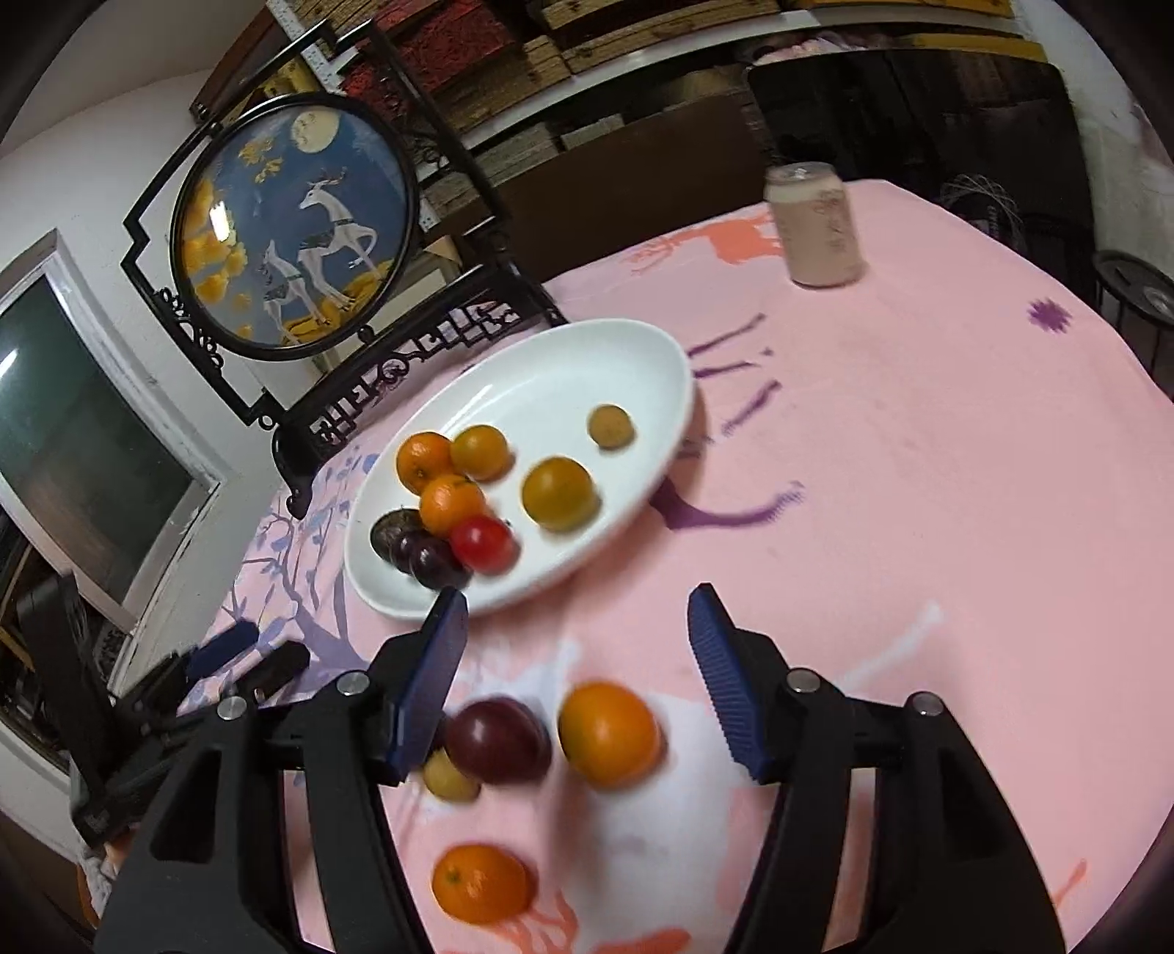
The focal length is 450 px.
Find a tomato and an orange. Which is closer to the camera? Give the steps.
Tomato: pixel (483, 541), depth ≈ 22.4 cm
Orange: pixel (609, 737), depth ≈ 13.1 cm
Depths: 13.1 < 22.4
Answer: orange
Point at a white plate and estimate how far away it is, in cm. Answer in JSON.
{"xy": [540, 389], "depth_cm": 35.4}
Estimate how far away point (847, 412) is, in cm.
20.3
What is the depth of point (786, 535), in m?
0.180
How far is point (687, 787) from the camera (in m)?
0.129
